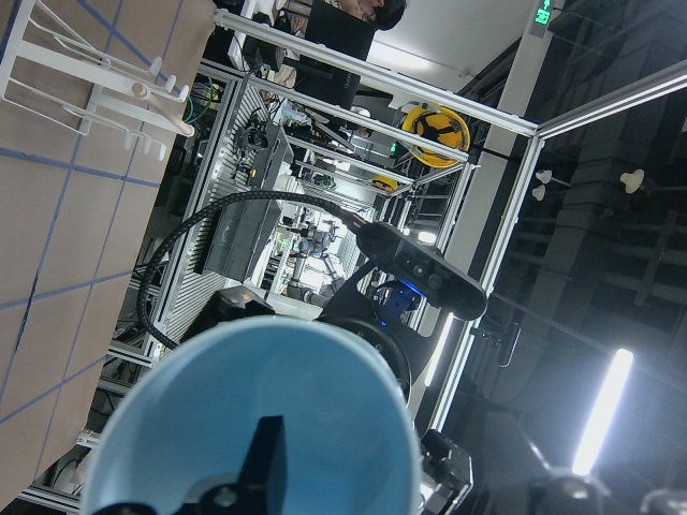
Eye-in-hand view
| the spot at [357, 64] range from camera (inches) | 53.1 |
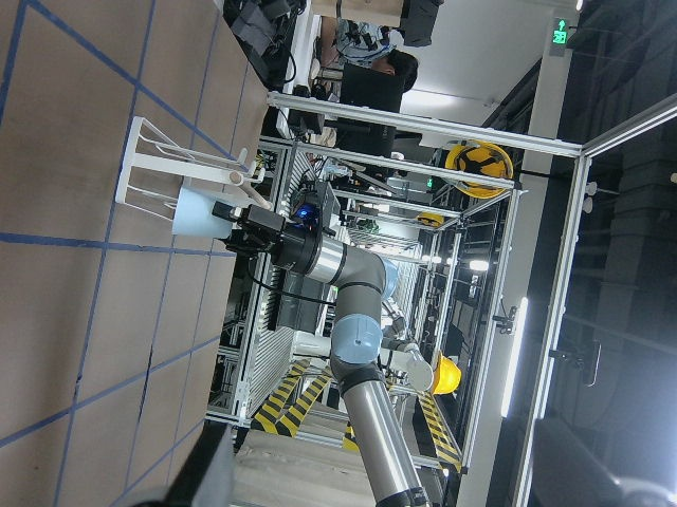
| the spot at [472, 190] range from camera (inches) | 86.2 |
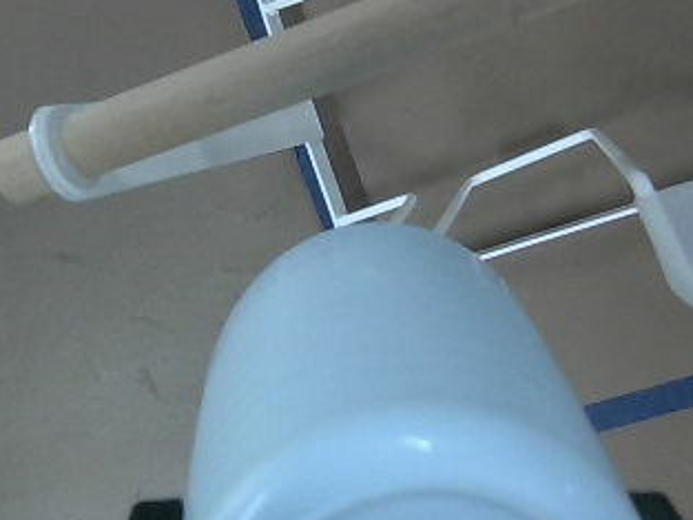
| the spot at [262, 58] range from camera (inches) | 7.1 |
